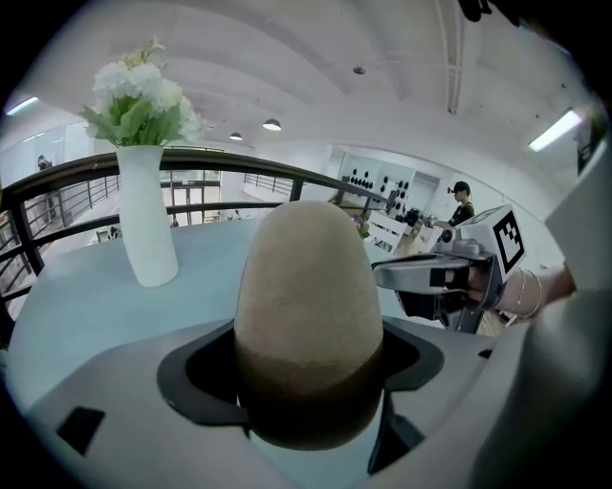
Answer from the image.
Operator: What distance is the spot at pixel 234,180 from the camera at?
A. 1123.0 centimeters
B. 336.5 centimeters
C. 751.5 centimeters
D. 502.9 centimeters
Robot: D
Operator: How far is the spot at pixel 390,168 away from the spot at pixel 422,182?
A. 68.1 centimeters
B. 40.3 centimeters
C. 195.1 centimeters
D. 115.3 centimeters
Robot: D
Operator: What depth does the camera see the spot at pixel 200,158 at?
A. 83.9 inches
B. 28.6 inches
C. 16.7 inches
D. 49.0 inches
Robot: C
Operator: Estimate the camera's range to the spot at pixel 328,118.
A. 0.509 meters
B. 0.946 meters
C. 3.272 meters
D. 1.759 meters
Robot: C
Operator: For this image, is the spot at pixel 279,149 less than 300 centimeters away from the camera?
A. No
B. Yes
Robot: A
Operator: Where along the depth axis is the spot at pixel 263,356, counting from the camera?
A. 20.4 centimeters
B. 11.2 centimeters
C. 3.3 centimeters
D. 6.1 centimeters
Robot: D
